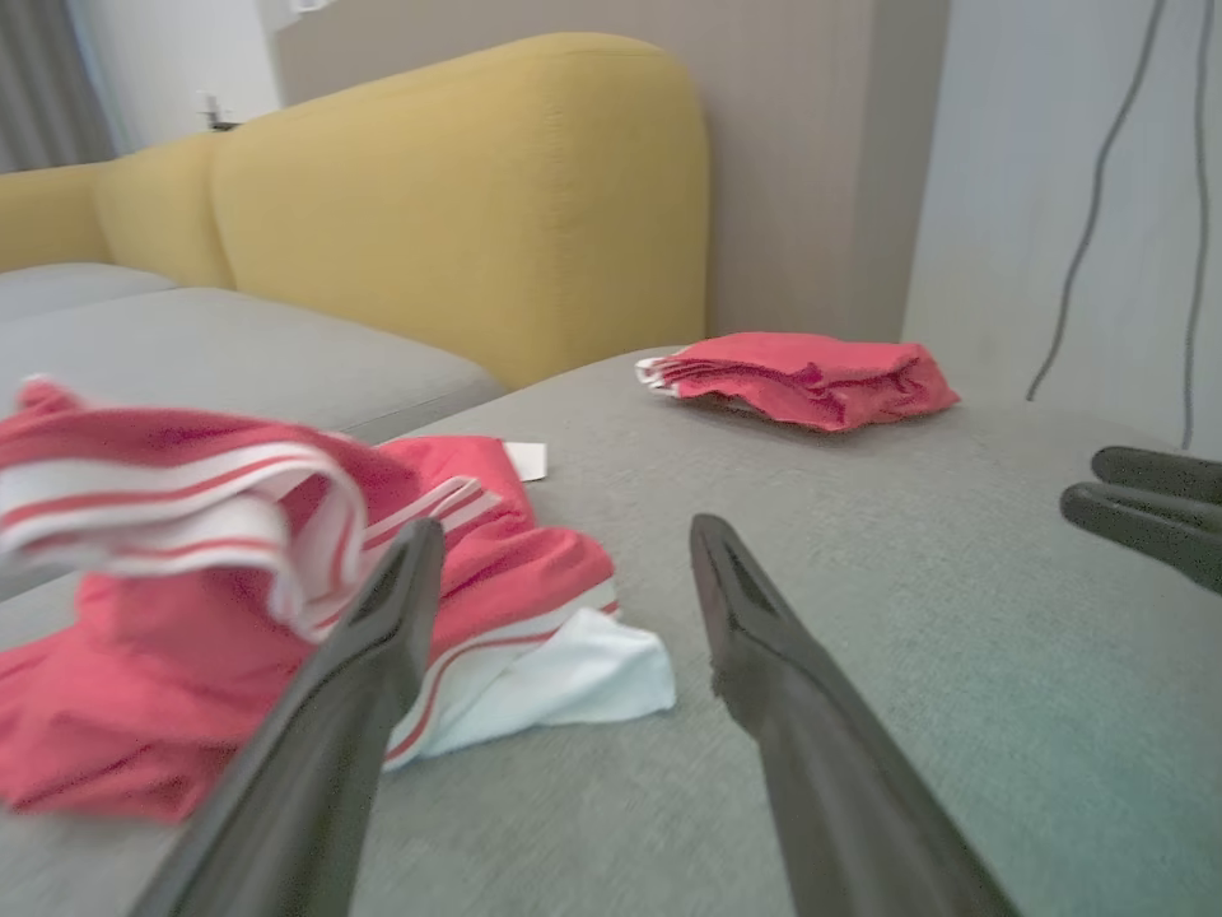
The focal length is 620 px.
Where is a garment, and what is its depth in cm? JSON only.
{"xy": [825, 383], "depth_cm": 36.1}
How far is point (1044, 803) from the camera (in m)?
0.18
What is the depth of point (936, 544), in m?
0.29
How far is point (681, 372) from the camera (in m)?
0.42
